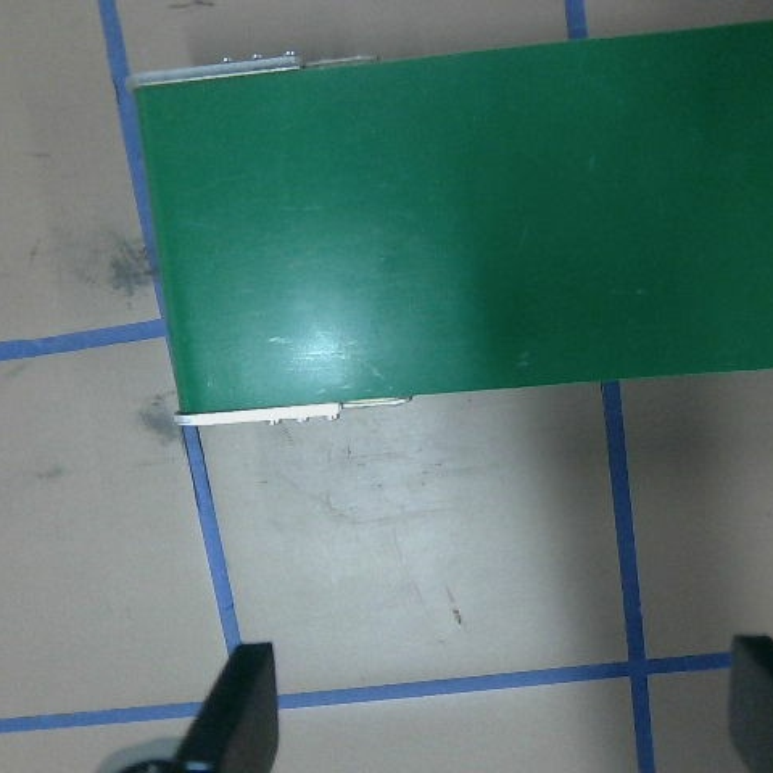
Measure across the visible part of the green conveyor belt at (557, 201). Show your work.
Actual span: about 14.9 cm
Opposite edges: (542, 45), (576, 380)
Span in the image = sqrt((576 - 542)^2 + (380 - 45)^2) = 337 px
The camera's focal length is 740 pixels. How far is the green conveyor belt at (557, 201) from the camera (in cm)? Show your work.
Distance from the camera = focal length * actual span / span in the image = 740 * 14.9 / 337 = 32.7 cm
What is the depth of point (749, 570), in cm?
43.2
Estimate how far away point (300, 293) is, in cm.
34.8
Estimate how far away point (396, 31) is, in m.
0.39
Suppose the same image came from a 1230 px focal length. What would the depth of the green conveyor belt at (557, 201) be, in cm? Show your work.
Distance from the camera = focal length * actual span / span in the image = 1230 * 14.9 / 337 = 54.4 cm
